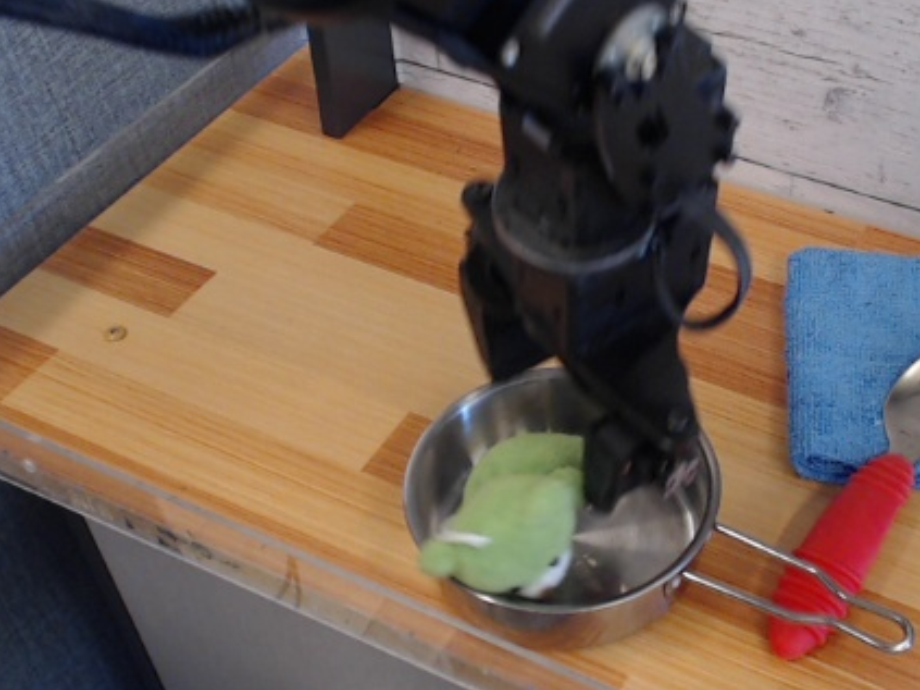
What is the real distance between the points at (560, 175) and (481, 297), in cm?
9.7
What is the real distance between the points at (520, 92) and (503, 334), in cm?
12.6
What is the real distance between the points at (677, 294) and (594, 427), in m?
0.042
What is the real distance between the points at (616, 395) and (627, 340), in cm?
1.7
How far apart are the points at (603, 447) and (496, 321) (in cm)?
6.5
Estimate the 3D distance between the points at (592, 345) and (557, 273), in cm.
4.3
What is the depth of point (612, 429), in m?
0.354
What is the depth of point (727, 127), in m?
0.301
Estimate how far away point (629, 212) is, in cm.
29.9
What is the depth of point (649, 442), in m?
0.353
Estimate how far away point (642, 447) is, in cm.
35.2
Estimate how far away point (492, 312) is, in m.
0.391
